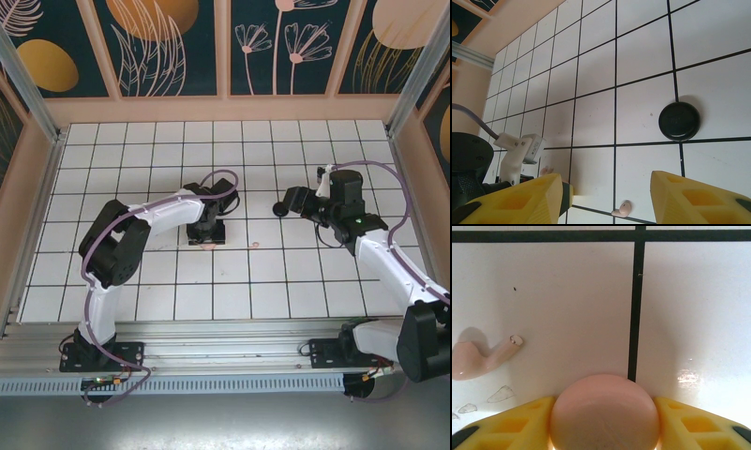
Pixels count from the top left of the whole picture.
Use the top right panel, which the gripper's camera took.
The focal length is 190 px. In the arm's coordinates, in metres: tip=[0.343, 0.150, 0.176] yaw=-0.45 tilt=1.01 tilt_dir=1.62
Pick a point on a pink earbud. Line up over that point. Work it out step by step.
Pink earbud: at (621, 210)
Spot straight below the gripper: (692, 183)
Gap right in the image ≈ -0.096 m
Gap up in the image ≈ -0.033 m
Image right, in the arm's axes = (cos(yaw), sin(yaw)) = (cos(-0.45), sin(-0.45)) = (0.900, -0.435)
Image up, in the arm's axes = (-sin(yaw), cos(yaw)) = (0.435, 0.900)
Move = gap right · image right + gap up · image up = -0.096 · (0.900, -0.435) + (-0.033) · (0.435, 0.900) = (-0.101, 0.012) m
New position = tip + move = (0.343, 0.150) + (-0.101, 0.012) = (0.242, 0.162) m
Distance to move = √((-0.101)² + 0.012²) = 0.102 m
Lined up already (within 0.02 m)? 0.102 ≥ 0.02, so no
